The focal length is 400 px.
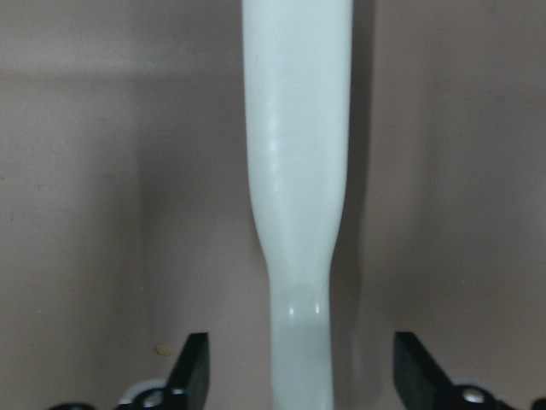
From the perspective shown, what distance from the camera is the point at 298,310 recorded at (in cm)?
15.4

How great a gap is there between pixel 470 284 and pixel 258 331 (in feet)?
0.390

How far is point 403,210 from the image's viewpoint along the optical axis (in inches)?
8.17

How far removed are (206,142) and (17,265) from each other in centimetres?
12.2

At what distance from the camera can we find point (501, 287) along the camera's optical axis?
216mm

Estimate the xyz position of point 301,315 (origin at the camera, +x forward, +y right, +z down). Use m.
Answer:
(0.154, 0.010, 0.042)

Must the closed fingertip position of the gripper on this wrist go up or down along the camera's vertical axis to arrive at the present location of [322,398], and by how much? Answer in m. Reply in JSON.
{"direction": "down", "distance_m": 0.020}

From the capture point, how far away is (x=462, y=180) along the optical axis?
0.205m

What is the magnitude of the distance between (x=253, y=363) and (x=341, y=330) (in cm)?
5.3

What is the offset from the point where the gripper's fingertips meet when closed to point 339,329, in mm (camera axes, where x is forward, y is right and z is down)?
(59, 23, 10)

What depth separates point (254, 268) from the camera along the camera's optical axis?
0.697ft

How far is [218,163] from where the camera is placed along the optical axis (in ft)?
0.664

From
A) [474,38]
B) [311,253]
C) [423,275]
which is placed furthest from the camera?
[423,275]

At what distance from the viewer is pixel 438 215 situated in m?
0.208

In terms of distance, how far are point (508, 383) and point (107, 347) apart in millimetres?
228

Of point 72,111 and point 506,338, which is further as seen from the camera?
point 506,338

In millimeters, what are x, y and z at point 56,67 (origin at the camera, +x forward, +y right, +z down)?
(193, -107, -68)

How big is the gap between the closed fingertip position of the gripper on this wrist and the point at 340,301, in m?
0.060

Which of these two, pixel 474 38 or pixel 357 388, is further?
pixel 357 388

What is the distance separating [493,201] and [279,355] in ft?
0.452

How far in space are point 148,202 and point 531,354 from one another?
229mm

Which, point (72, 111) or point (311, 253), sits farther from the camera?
point (72, 111)

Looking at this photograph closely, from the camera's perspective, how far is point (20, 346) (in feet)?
0.721

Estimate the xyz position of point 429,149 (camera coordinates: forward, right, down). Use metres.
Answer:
(0.202, 0.079, -0.029)

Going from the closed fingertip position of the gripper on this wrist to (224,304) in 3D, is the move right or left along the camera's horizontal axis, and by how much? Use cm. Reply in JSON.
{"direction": "left", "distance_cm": 4.0}

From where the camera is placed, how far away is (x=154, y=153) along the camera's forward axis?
20.1 centimetres

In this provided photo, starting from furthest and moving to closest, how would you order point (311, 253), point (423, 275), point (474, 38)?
point (423, 275) > point (474, 38) > point (311, 253)
